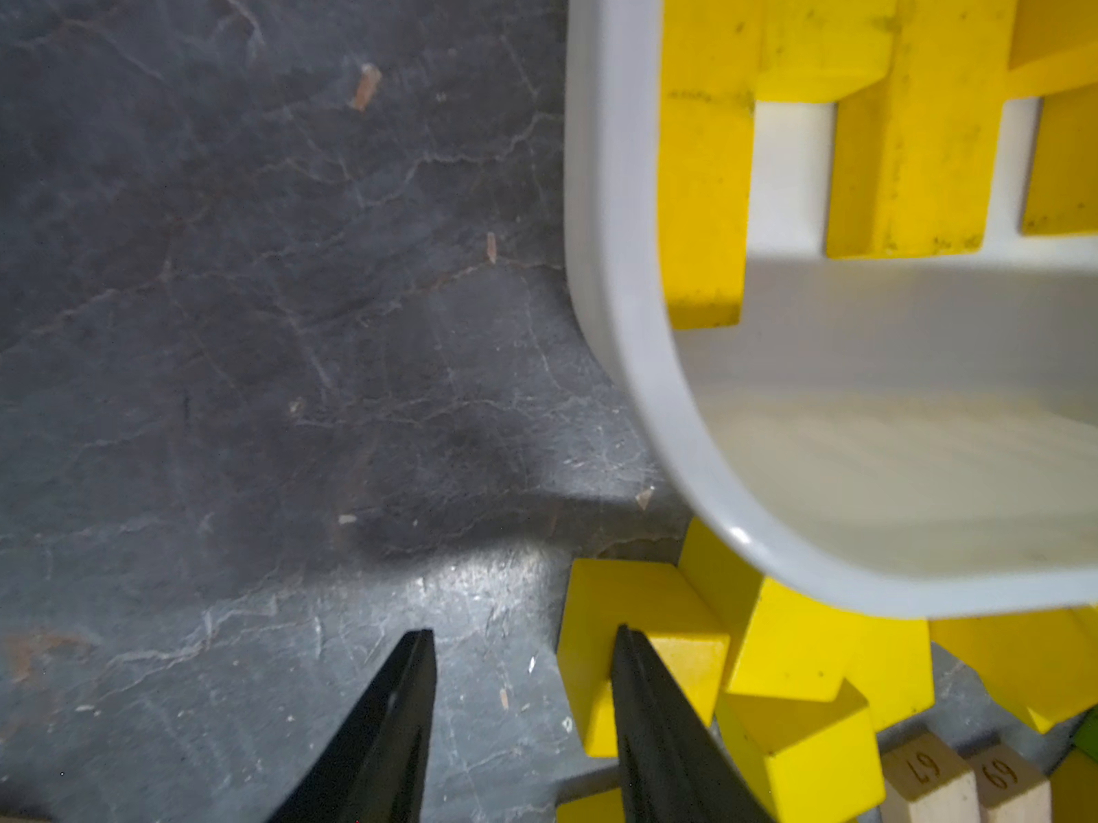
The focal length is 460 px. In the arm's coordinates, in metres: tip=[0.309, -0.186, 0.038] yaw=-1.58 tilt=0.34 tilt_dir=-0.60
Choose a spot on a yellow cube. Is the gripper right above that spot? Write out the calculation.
Yellow cube: pixel (631, 612)
Going straight down, the gripper lands at: (499, 586)
Gap right in the image: about 0.028 m
Gap up in the image: about 0.003 m
Image right, in the arm's axes = (cos(yaw), sin(yaw)) = (cos(-1.58), sin(-1.58)) = (-0.009, -1.000)
Image up, in the arm's axes = (-sin(yaw), cos(yaw)) = (1.000, -0.009)
Move = gap right * image right + gap up * image up = 0.028 * (-0.009, -1.000) + 0.003 * (1.000, -0.009) = (0.003, -0.028) m
New position = tip + move = (0.309, -0.186) + (0.003, -0.028) = (0.312, -0.214) m
Distance to move = sqrt(0.003^2 + (-0.028)^2) = 0.028 m
Lined up (within 0.02 m)? 0.028 >= 0.02, so no
